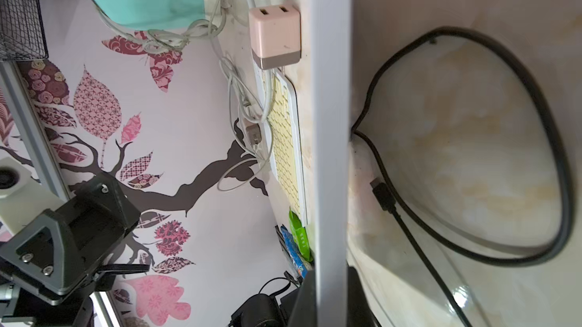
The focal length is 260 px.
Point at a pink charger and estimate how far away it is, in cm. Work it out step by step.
Position in the image: (274, 20)
Edge pixels: (250, 39), (300, 34)
Size in the image = √((300 - 250)² + (39 - 34)²) = 50 px
Actual size ≈ 4.4 cm
Depth = focal length × actual size / size in the image = 260 × 4.4 / 50 = 22.9 cm
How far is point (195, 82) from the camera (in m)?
0.75
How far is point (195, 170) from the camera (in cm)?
74.8
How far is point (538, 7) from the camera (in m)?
0.08
